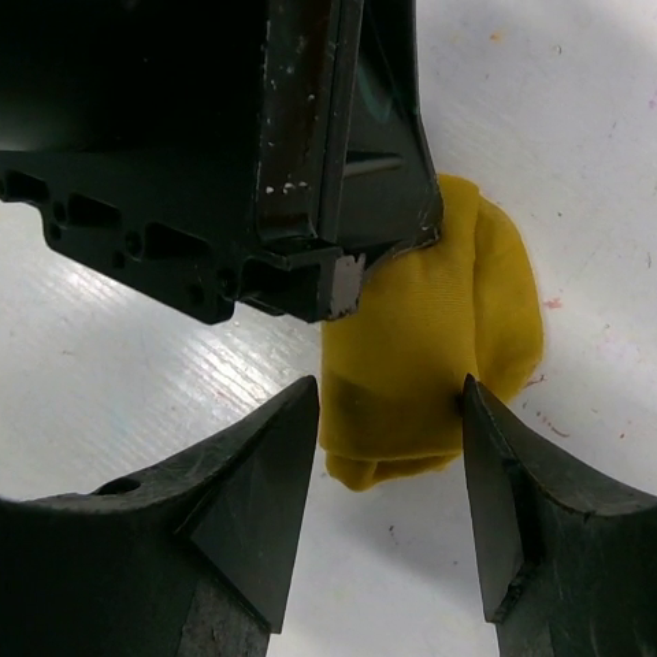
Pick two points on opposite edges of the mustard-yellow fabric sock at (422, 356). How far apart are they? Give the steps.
Physical span ≈ 9.7 cm
Opposite edges: (330, 472), (519, 235)
Apparent span = √((519 - 330)² + (472 - 235)²) = 303 px
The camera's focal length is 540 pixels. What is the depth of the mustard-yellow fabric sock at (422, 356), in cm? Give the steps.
Distance = focal length · physical span / apparent span = 540 · 9.7 / 303 = 17.3 cm
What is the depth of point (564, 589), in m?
0.057
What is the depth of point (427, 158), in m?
0.137
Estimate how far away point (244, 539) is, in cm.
8.6
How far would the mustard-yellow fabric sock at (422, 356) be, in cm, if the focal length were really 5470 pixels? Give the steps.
Distance = focal length · physical span / apparent span = 5470 · 9.7 / 303 = 175.1 cm
